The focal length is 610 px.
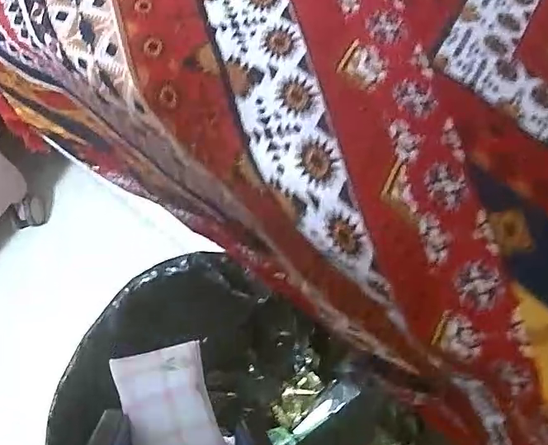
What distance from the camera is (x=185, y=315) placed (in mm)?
518

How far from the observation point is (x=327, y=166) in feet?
0.663

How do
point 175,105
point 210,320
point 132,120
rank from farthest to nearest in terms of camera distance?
1. point 210,320
2. point 132,120
3. point 175,105

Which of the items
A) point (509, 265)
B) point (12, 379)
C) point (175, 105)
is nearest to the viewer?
point (509, 265)

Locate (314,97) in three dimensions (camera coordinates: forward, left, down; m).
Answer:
(0.211, -0.014, -0.043)

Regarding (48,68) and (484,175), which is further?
(48,68)

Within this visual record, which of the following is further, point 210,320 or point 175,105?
point 210,320

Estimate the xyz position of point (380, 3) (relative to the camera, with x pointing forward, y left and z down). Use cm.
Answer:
(22.3, -4.2, -8.3)

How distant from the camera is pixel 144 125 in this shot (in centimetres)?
25.0

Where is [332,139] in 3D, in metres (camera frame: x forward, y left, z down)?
(0.204, -0.020, -0.028)

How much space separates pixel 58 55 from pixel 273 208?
12.0 centimetres

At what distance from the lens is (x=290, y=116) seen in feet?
0.689

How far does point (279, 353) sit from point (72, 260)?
1.720ft

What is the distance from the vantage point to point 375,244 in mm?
196

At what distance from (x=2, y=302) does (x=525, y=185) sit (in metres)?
0.942

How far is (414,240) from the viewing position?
7.51 inches

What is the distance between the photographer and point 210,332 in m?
0.542

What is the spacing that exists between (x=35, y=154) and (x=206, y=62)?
33.86 inches

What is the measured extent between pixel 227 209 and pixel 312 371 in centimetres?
32.9

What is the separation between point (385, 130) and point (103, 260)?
813mm

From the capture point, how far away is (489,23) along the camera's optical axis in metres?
0.211

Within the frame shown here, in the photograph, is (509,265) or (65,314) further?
(65,314)

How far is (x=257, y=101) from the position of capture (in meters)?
0.216
